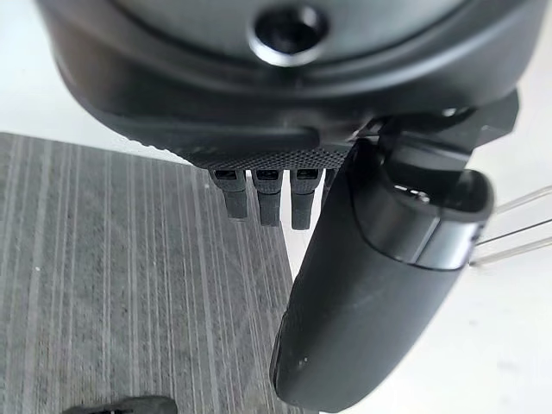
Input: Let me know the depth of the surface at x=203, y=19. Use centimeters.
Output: About 4.1 centimeters from the camera.
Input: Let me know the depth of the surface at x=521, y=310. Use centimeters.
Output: I'd estimate 35.5 centimeters.
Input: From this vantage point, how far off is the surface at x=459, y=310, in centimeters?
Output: Maybe 41.5 centimeters.
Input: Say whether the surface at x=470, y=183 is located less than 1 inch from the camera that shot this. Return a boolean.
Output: false
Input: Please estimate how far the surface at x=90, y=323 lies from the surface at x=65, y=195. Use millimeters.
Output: Roughly 258 millimeters in a straight line.
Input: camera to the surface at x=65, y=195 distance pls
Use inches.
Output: Its depth is about 20.5 inches.
